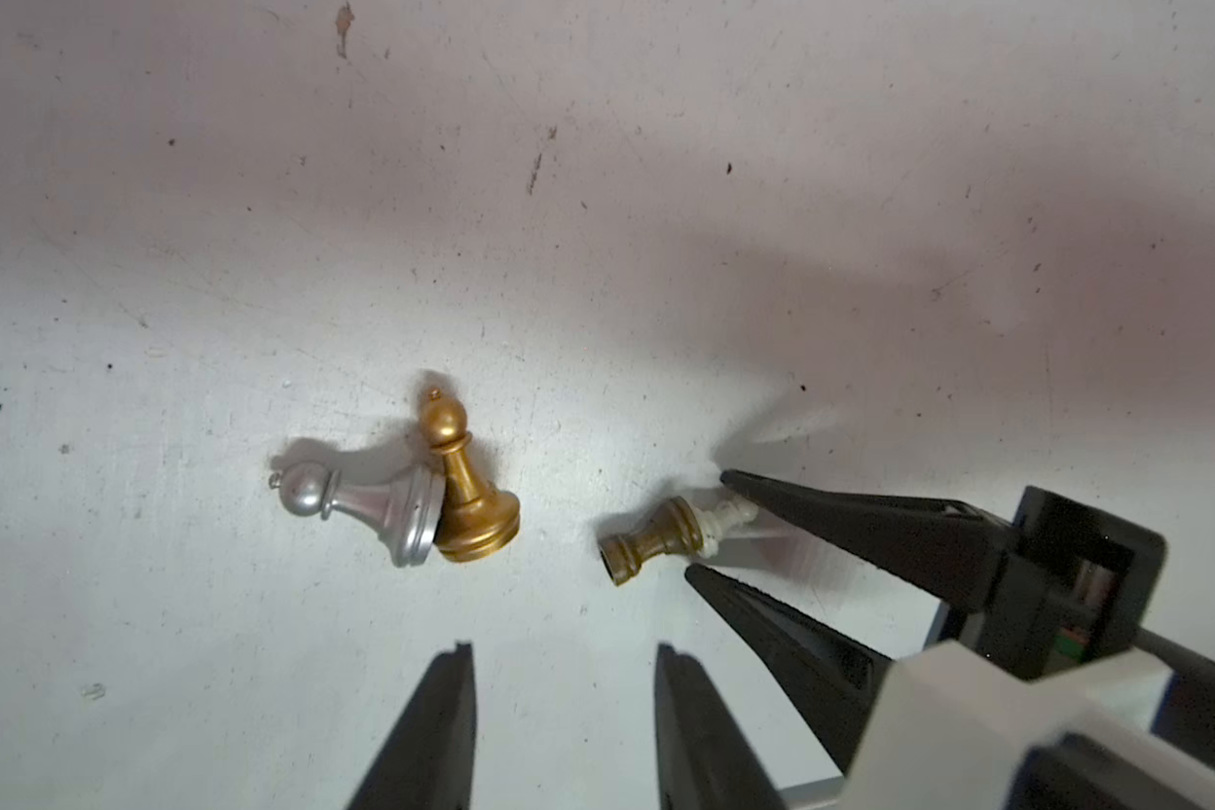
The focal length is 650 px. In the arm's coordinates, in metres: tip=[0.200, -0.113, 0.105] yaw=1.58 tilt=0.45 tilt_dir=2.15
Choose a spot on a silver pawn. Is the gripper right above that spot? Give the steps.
Silver pawn: at (363, 507)
Spot straight below the gripper: (436, 454)
Offset right in the image ≈ -0.019 m
Offset up in the image ≈ -0.012 m
Image right, in the arm's axes = (cos(yaw), sin(yaw)) = (cos(1.58), sin(1.58)) = (-0.009, 1.000)
Image up, in the arm's axes = (-sin(yaw), cos(yaw)) = (-1.000, -0.009)
Move = offset right × image right + offset up × image up = -0.019 × (-0.009, 1.000) + (-0.012) × (-1.000, -0.009) = (0.012, -0.019) m
New position = tip + move = (0.200, -0.113) + (0.012, -0.019) = (0.212, -0.132) m
Distance to move = √(0.012² + (-0.019)²) = 0.022 m
Lined up (within 0.02 m)? 0.022 ≥ 0.02, so no
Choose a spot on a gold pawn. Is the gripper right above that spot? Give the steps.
Gold pawn: at (466, 497)
Spot straight below the gripper: (436, 454)
Offset right in the image ≈ 0.007 m
Offset up in the image ≈ -0.011 m
Image right, in the arm's axes = (cos(yaw), sin(yaw)) = (cos(1.58), sin(1.58)) = (-0.009, 1.000)
Image up, in the arm's axes = (-sin(yaw), cos(yaw)) = (-1.000, -0.009)
Move = offset right × image right + offset up × image up = 0.007 × (-0.009, 1.000) + (-0.011) × (-1.000, -0.009) = (0.011, 0.007) m
New position = tip + move = (0.200, -0.113) + (0.011, 0.007) = (0.211, -0.106) m
Distance to move = √(0.011² + 0.007²) = 0.013 m
Lined up (within 0.02 m)? 0.013 < 0.02, so yes
